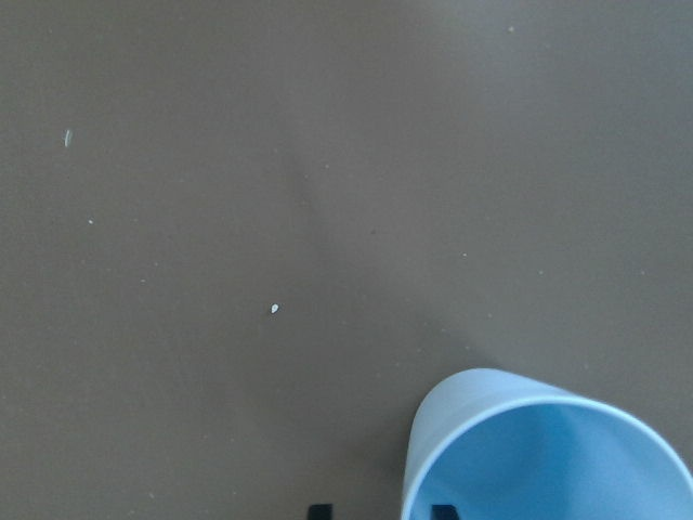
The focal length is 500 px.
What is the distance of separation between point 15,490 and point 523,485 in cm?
22.0

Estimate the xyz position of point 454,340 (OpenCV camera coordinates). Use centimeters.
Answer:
(4.6, 3.3, 21.6)

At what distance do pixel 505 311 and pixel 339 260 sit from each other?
0.07m

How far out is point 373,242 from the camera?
217 mm

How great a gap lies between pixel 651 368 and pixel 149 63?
25.4cm

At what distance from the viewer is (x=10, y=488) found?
21.9 cm

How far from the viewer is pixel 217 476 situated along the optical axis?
0.712 ft

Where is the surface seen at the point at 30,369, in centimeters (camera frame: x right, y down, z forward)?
(-13.8, 4.7, 21.9)

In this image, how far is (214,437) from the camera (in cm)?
21.7

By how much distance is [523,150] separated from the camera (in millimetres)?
217

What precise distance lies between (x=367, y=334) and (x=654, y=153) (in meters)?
0.15

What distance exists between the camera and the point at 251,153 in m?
0.22

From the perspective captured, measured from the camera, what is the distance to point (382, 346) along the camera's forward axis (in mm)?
216

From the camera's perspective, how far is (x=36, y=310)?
0.22 m

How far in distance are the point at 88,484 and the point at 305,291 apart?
0.13m

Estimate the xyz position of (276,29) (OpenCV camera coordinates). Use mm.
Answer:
(-31, -102, 220)

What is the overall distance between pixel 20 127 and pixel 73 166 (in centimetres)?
3.0

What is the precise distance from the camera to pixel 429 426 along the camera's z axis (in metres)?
0.19
